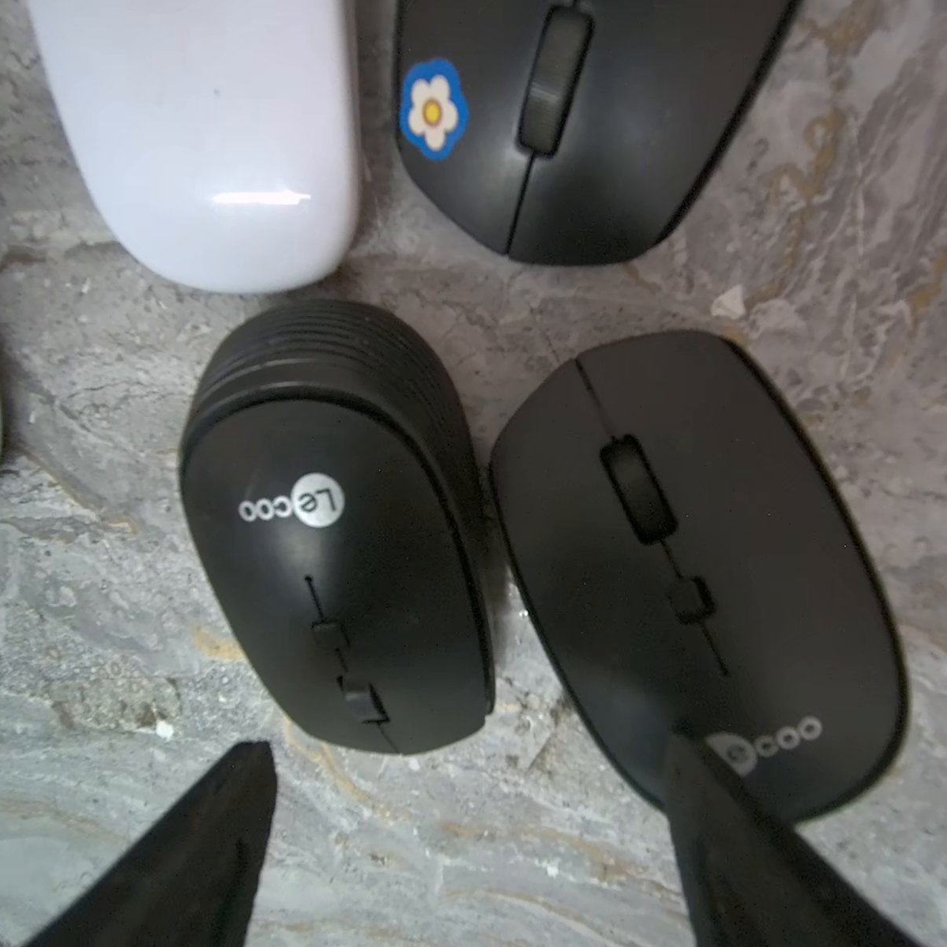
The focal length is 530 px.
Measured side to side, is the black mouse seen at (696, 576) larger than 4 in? no
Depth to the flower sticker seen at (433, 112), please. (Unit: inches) 3.4
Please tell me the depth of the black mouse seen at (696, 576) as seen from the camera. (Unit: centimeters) 9.2
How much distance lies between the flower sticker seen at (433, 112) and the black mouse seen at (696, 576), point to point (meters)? 0.085
